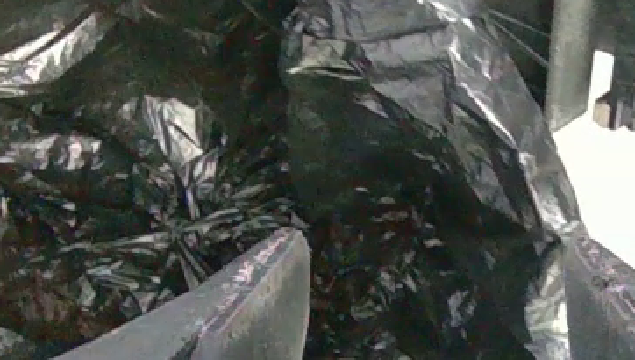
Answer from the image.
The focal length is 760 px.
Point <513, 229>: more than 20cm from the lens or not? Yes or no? no
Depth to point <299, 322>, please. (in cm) 14.0
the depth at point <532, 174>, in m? 0.152
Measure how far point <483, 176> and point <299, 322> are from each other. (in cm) 5.2
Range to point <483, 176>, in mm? 161
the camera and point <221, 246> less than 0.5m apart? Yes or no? yes
